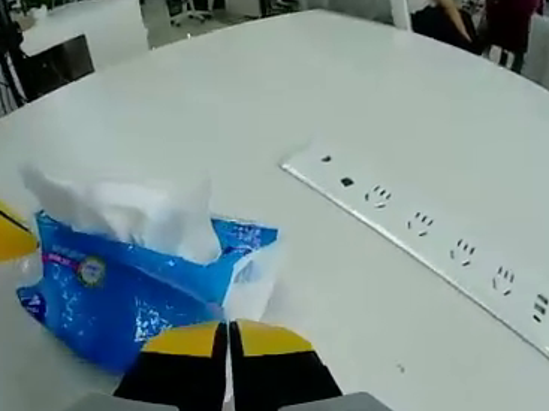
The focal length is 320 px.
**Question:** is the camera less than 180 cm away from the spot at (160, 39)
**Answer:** no

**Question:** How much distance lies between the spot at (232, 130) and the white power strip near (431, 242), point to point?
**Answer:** 23.4 cm

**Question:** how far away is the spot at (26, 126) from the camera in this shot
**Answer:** 37.9 cm

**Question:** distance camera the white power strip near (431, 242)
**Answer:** 23.1 cm

